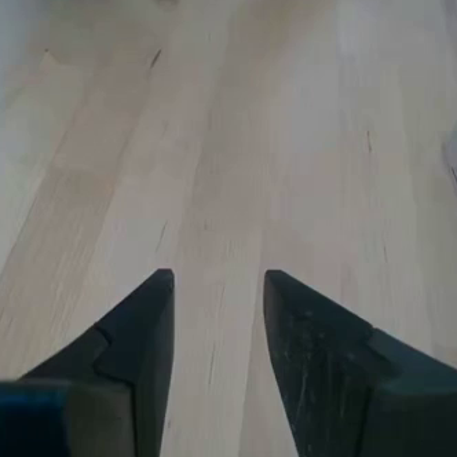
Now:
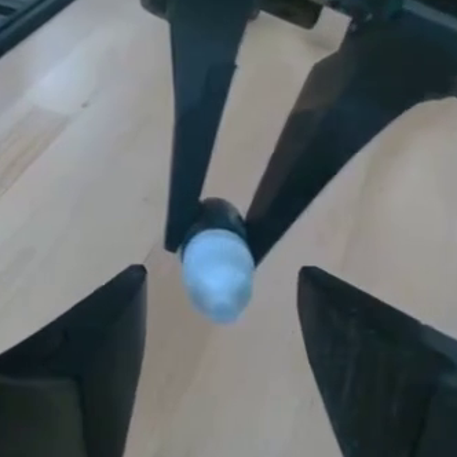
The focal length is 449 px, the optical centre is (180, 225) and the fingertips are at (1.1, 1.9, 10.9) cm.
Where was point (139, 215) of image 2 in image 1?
[19, 178]
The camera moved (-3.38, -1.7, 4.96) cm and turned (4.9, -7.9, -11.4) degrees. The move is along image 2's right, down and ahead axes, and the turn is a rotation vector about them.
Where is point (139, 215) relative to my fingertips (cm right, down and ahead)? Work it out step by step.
Match in image 1: (19, 178)
Lens distortion: small
With the camera's turn undone = (19, 178) rotated by (-4.9, 7.9, 11.4) degrees = (95, 194)
Disparity in x = 95 − 139 = -44 px
Pixels from centre = 95 − 180 = -85 px
Depth = (focal length × move right − pixels from centre × move ahead) / disparity = (449 × (-3.38) − (-85) × 4.96) / (-44) = (-1517.62 − (-421.6)) / (-44) = -1096.02 / (-44) = 24.9 cm
Right of the camera = (x − centre x) × depth / focal length = (139 − 180) × 24.9 / 449 = -2.3 cm
Down from the camera = (y − centre y) × depth / focal length = (215 − 225) × 24.9 / 449 = -0.6 cm
From the fingertips = (right, down, depth) − fingertips = (-2.3, -0.6, 24.9) − (1.1, 1.9, 10.9) = (-3.4, -2.5, 14.0) cm
If I closed now, would that point be between the fingertips? no
